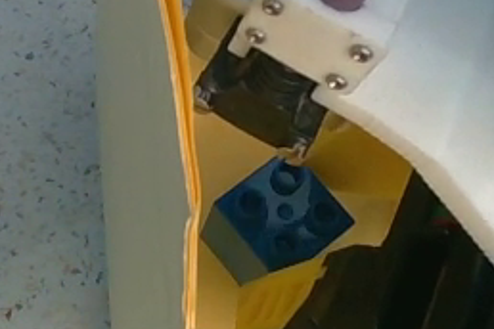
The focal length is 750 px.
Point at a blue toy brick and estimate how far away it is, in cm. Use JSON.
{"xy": [280, 219], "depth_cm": 22.2}
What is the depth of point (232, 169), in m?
0.256
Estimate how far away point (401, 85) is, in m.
0.125
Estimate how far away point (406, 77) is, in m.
0.126
